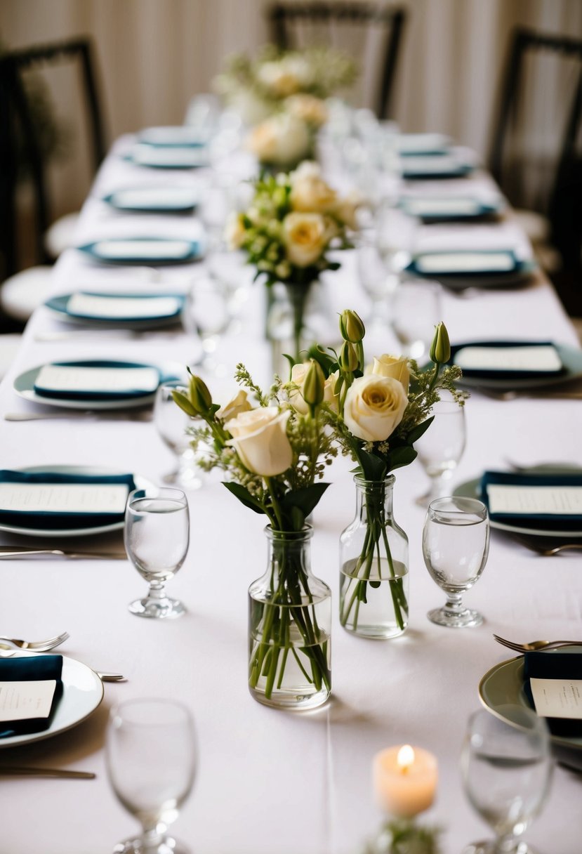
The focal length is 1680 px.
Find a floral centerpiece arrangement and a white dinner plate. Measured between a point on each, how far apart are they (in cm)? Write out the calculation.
Floral centerpiece arrangement: at (287, 498), depth ≈ 152.6 cm
White dinner plate: at (87, 402), depth ≈ 219.3 cm
Gap in the image plane ≈ 28.0 cm
Depth gap = 219.3 - 152.6 = 66.7 cm
Straight-line distance = √(gap in the image plane² + depth gap²) = √(28.0² + 66.7²) = 72.3 cm
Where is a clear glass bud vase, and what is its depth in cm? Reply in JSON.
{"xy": [289, 628], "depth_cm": 155.8}
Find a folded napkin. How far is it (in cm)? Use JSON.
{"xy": [507, 360], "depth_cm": 233.7}
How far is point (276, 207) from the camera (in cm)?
223.0
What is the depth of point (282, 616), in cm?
155.0
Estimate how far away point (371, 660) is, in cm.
164.4
